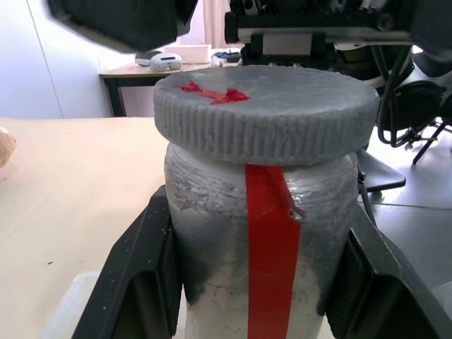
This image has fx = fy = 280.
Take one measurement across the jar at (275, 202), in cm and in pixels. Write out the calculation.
Physical size ~ 4.5 cm
Opposite edges: (168, 202), (357, 202)
Size in pixels = 357 - 168 = 189 px
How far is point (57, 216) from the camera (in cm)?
31.9
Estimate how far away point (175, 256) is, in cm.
7.1
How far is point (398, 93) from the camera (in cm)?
28.1
